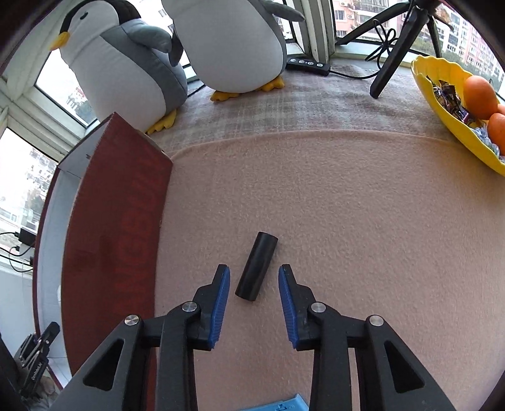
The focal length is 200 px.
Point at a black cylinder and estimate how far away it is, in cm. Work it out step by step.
Pixel: (256, 267)
Opposite edges: (244, 299), (269, 233)
Span in the image = sqrt((269 - 244)^2 + (299 - 233)^2) = 71 px
Physical span ≈ 5.2 cm
Depth = focal length * physical span / span in the image = 200 * 5.2 / 71 = 14.6 cm
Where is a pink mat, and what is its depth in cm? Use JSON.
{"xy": [347, 221], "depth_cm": 14.3}
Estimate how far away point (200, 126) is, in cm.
23.1
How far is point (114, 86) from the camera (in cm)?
17.3
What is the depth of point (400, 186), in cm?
13.6
